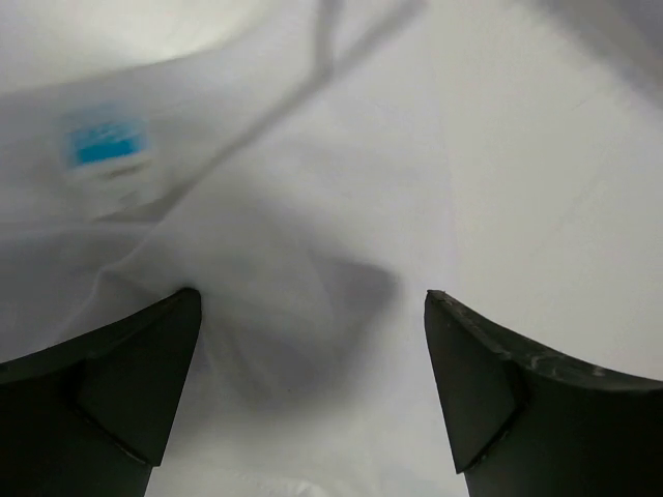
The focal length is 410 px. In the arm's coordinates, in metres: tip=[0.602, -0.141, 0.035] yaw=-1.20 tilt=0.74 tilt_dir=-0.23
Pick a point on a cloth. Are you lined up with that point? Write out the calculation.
Cloth: pixel (305, 217)
Going straight down, the gripper lands at: (292, 284)
Error right in the picture ≈ 0.005 m
Error up in the picture ≈ 0.027 m
Picture right, in the arm's axes = (cos(yaw), sin(yaw)) = (cos(-1.20), sin(-1.20)) = (0.362, -0.932)
Picture up, in the arm's axes = (-sin(yaw), cos(yaw)) = (0.932, 0.362)
Move = error right × picture right + error up × picture up = 0.005 × (0.362, -0.932) + 0.027 × (0.932, 0.362) = (0.027, 0.005) m
Goal = tip + move = (0.602, -0.141) + (0.027, 0.005) = (0.629, -0.136) m
Length of the move = √(0.027² + 0.005²) = 0.027 m
Lined up (within 0.02 m)? 0.027 ≥ 0.02, so no
